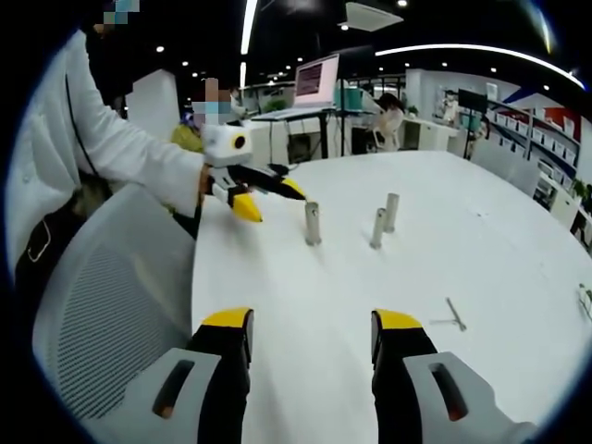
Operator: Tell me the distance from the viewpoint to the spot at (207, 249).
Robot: Somewhere near 29.9 centimetres.
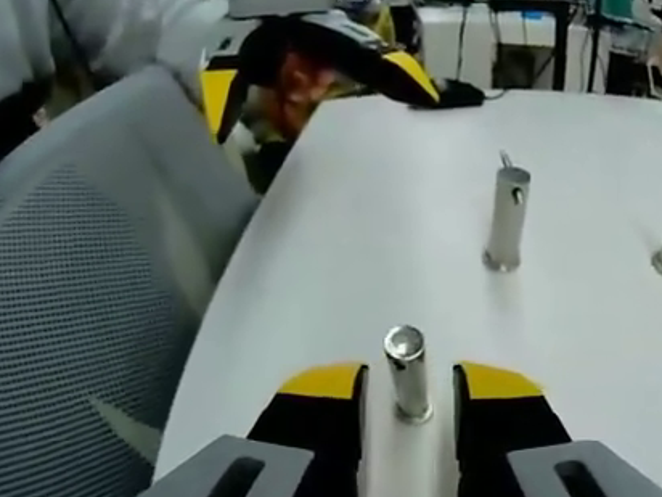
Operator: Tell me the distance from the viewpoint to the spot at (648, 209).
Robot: Somewhere near 19.3 centimetres.
